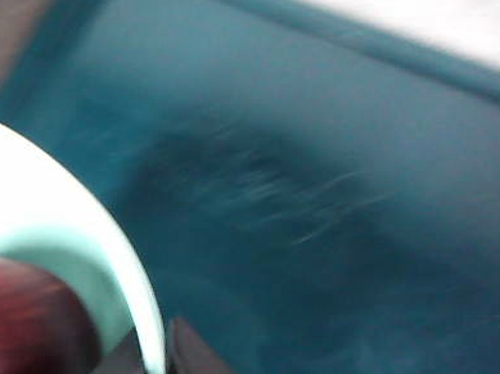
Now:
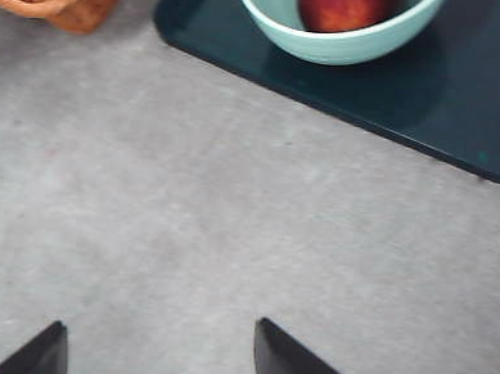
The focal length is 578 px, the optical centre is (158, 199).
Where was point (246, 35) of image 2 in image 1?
hidden
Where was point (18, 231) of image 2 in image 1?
out of view
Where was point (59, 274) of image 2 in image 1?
out of view
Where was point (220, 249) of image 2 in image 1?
out of view
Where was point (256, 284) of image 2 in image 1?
out of view
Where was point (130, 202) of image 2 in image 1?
out of view
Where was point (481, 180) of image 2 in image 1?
out of view
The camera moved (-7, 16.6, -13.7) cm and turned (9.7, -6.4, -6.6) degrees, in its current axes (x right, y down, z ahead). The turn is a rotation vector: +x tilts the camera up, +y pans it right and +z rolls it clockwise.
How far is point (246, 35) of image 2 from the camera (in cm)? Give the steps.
Same point in image 1: hidden, so can't triangulate
Estimated depth: about 38.9 cm
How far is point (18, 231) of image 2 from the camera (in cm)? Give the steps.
Same point in image 1: out of view, so can't triangulate
Estimated depth: about 38.1 cm
